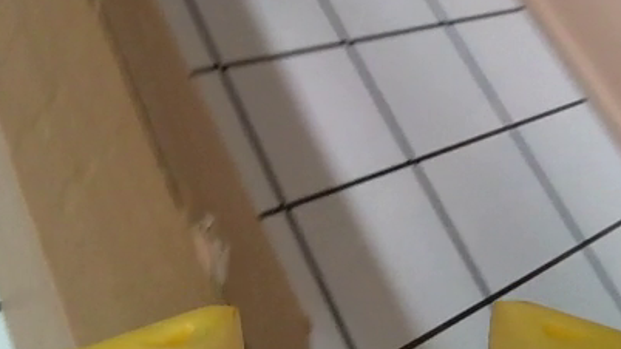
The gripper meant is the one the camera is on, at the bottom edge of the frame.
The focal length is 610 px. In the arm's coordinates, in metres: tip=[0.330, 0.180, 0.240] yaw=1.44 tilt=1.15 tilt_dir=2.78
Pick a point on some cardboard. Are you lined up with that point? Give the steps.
Cardboard: at (91, 156)
Spot straight below the gripper: below the image
Offset right in the image ≈ -0.047 m
Offset up in the image ≈ 0.056 m
Image right, in the arm's axes = (cos(yaw), sin(yaw)) = (cos(1.44), sin(1.44)) = (0.130, 0.991)
Image up, in the arm's axes = (-sin(yaw), cos(yaw)) = (-0.991, 0.130)
Move = offset right × image right + offset up × image up = -0.047 × (0.130, 0.991) + 0.056 × (-0.991, 0.130) = (-0.062, -0.039) m
Goal = tip + move = (0.330, 0.180) + (-0.062, -0.039) = (0.268, 0.141) m
Distance to move = √((-0.062)² + (-0.039)²) = 0.073 m
Lined up (within 0.02 m)? 0.073 ≥ 0.02, so no
